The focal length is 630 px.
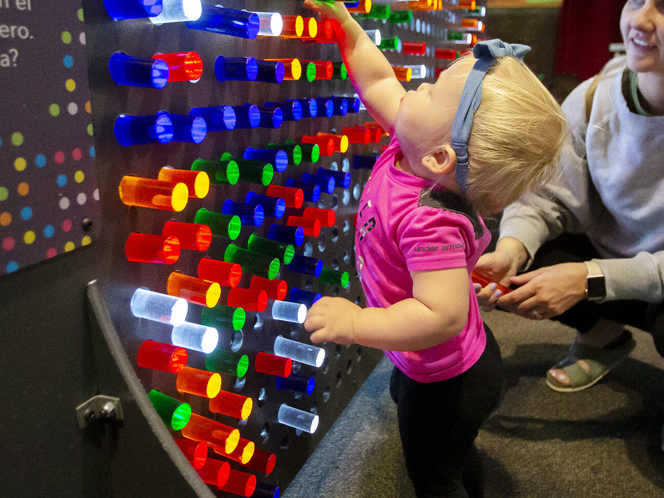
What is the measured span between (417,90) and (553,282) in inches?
18.1

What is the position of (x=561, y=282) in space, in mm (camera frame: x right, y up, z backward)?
(378, -54, -1035)

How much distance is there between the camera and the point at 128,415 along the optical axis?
635 millimetres

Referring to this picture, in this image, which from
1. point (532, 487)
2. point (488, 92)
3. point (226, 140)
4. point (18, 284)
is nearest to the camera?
point (18, 284)

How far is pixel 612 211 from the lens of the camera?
1236 millimetres

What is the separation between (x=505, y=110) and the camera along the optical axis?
0.67m

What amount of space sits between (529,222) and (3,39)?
1.00 metres

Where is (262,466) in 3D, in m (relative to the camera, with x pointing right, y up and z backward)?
(-0.10, -0.30, -0.89)

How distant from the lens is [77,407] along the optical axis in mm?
614

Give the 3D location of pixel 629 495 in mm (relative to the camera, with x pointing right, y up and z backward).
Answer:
(515, -427, -1095)

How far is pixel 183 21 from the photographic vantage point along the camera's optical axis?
65 centimetres

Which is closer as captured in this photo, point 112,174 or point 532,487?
point 112,174

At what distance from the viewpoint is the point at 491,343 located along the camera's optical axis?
35.8 inches

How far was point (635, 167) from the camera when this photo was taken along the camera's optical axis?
3.82 ft

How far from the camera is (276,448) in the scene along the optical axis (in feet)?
3.27

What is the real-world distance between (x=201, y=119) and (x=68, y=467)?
377 mm

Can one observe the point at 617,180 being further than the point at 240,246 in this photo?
Yes

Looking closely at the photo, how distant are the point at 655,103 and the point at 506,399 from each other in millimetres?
681

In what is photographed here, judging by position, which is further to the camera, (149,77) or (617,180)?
(617,180)

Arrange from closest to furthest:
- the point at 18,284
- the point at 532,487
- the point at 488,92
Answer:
1. the point at 18,284
2. the point at 488,92
3. the point at 532,487

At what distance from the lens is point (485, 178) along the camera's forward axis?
70 cm

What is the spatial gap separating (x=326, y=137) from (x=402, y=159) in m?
0.27

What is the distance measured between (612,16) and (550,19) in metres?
0.43
